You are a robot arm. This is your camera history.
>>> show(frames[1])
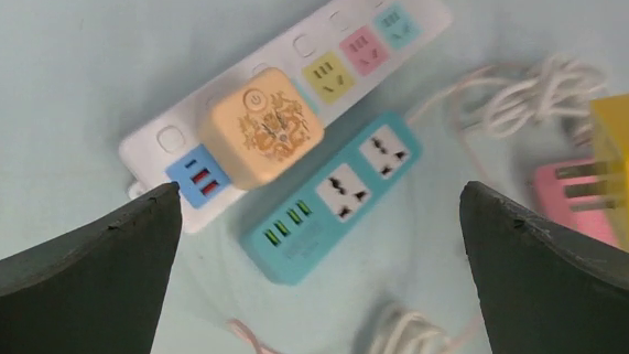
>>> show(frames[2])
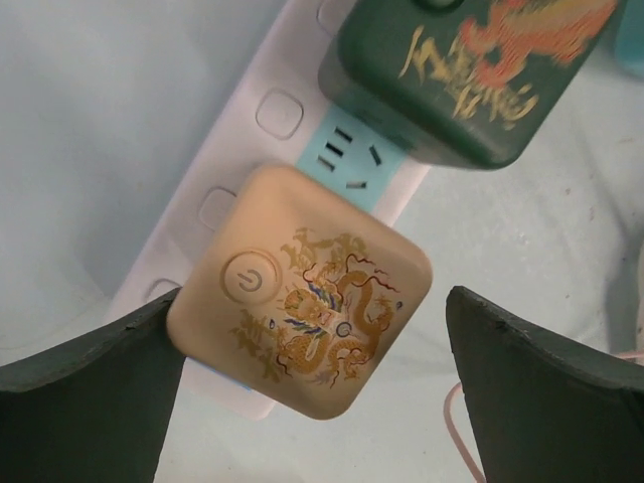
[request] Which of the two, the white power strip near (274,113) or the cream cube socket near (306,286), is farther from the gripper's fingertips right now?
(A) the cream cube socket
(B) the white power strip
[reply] B
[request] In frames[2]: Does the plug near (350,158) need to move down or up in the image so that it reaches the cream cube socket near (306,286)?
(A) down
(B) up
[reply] A
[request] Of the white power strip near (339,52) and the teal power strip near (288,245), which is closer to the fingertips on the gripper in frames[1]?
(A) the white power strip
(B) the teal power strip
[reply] B
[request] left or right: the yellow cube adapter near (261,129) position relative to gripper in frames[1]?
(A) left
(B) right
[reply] A
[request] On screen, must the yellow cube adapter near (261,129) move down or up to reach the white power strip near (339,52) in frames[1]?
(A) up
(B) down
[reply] A
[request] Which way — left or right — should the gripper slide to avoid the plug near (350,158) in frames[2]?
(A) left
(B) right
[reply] A
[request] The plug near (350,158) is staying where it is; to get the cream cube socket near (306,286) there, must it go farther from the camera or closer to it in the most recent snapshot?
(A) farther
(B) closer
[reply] A
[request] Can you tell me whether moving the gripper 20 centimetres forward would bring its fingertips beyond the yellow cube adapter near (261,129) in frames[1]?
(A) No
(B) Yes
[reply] B
